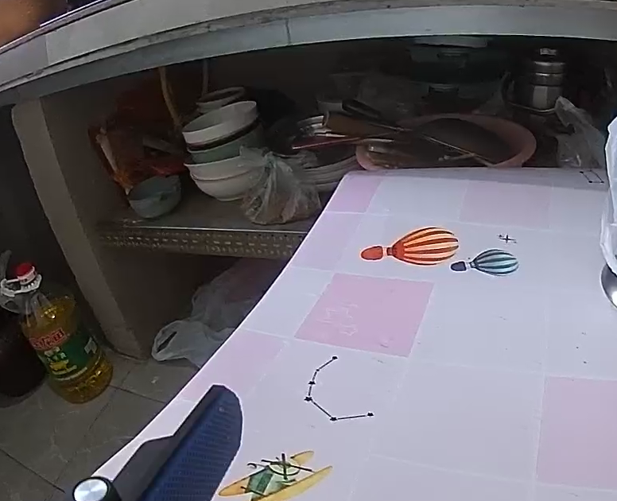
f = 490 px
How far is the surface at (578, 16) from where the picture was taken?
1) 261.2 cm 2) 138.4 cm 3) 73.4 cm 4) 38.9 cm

4

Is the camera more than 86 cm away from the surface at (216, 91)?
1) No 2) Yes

2

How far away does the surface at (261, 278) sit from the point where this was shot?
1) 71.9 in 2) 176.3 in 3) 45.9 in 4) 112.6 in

3

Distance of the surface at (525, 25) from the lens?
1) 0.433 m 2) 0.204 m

1

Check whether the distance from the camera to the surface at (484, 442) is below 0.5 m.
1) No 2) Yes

2

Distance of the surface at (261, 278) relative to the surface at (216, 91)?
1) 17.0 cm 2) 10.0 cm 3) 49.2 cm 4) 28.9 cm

3

